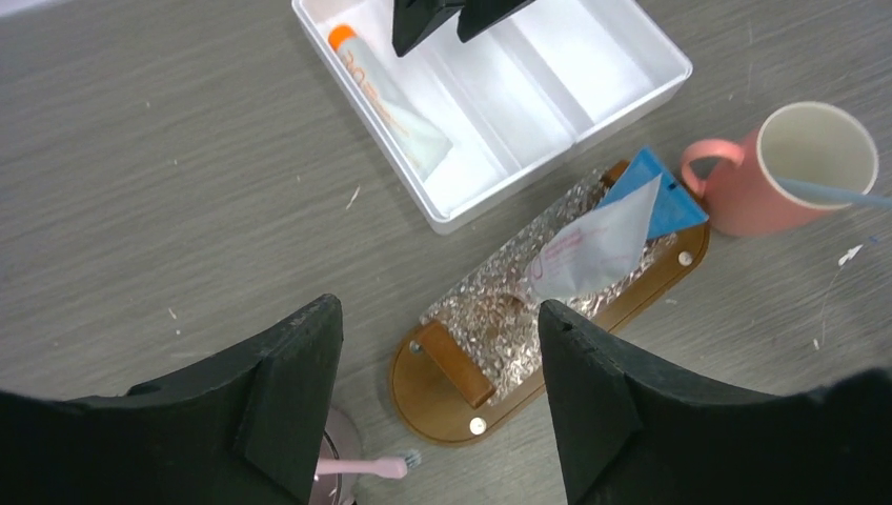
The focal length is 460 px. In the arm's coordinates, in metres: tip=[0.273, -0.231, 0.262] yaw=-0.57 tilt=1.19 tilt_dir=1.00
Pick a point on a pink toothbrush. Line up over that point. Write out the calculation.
Pink toothbrush: pixel (391, 467)
Going straight down, the gripper lands at: (439, 353)
Offset right in the image ≈ -0.024 m
Offset up in the image ≈ -0.062 m
Image right, in the arm's axes = (cos(yaw), sin(yaw)) = (cos(-0.57), sin(-0.57)) = (0.842, -0.540)
Image up, in the arm's axes = (-sin(yaw), cos(yaw)) = (0.540, 0.842)
Move = offset right * image right + offset up * image up = -0.024 * (0.842, -0.540) + (-0.062) * (0.540, 0.842) = (-0.054, -0.039) m
Target = tip + move = (0.273, -0.231) + (-0.054, -0.039) = (0.219, -0.270) m
Distance to move = sqrt((-0.054)^2 + (-0.039)^2) = 0.067 m
Lined up before moving (within 0.02 m)? 0.067 >= 0.02, so no
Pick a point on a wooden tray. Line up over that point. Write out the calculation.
Wooden tray: pixel (447, 410)
Going straight down, the gripper lands at: (439, 353)
Offset right in the image ≈ 0.007 m
Offset up in the image ≈ -0.036 m
Image right, in the arm's axes = (cos(yaw), sin(yaw)) = (cos(-0.57), sin(-0.57)) = (0.842, -0.540)
Image up, in the arm's axes = (-sin(yaw), cos(yaw)) = (0.540, 0.842)
Move = offset right * image right + offset up * image up = 0.007 * (0.842, -0.540) + (-0.036) * (0.540, 0.842) = (-0.014, -0.034) m
Target = tip + move = (0.273, -0.231) + (-0.014, -0.034) = (0.259, -0.265) m
Distance to move = sqrt((-0.014)^2 + (-0.034)^2) = 0.037 m
Lined up before moving (within 0.02 m)? 0.037 >= 0.02, so no
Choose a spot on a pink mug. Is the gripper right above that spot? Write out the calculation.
Pink mug: pixel (809, 146)
Going straight down, the gripper lands at: (439, 353)
Offset right in the image ≈ 0.285 m
Offset up in the image ≈ 0.158 m
Image right, in the arm's axes = (cos(yaw), sin(yaw)) = (cos(-0.57), sin(-0.57)) = (0.842, -0.540)
Image up, in the arm's axes = (-sin(yaw), cos(yaw)) = (0.540, 0.842)
Move = offset right * image right + offset up * image up = 0.285 * (0.842, -0.540) + 0.158 * (0.540, 0.842) = (0.325, -0.021) m
Target = tip + move = (0.273, -0.231) + (0.325, -0.021) = (0.598, -0.252) m
Distance to move = sqrt(0.325^2 + (-0.021)^2) = 0.326 m
Lined up (within 0.02 m)? 0.326 >= 0.02, so no
